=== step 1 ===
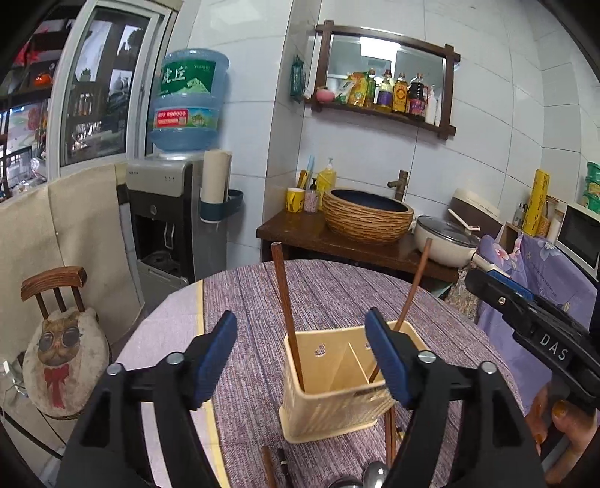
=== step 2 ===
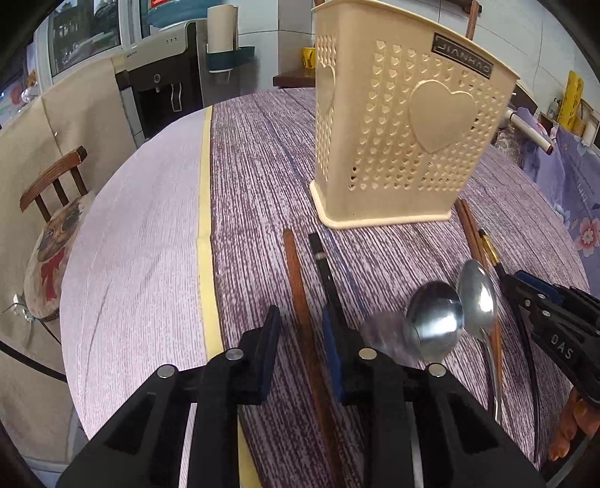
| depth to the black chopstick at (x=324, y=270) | 14.7 centimetres |
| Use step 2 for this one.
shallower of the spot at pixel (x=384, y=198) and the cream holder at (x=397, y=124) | the cream holder at (x=397, y=124) |
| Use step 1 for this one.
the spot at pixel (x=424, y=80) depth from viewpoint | 79.7 centimetres |
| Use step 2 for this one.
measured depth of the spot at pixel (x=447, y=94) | 8.7 centimetres |
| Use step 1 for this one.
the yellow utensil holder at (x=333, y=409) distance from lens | 17.1 centimetres |
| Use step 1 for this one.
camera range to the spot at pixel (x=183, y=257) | 73.8 centimetres |
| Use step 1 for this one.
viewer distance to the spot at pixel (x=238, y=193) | 82.3 centimetres |
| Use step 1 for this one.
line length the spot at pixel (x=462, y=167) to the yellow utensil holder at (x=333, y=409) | 126.3 centimetres |
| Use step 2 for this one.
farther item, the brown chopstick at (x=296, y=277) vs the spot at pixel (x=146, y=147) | the spot at pixel (x=146, y=147) |
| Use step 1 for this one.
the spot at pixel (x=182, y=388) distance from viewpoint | 5.7 centimetres |
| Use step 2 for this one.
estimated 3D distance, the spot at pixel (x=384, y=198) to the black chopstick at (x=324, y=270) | 6.9 centimetres |
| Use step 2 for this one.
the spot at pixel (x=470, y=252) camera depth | 16.3 centimetres |
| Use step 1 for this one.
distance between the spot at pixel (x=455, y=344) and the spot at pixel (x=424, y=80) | 118.0 centimetres |
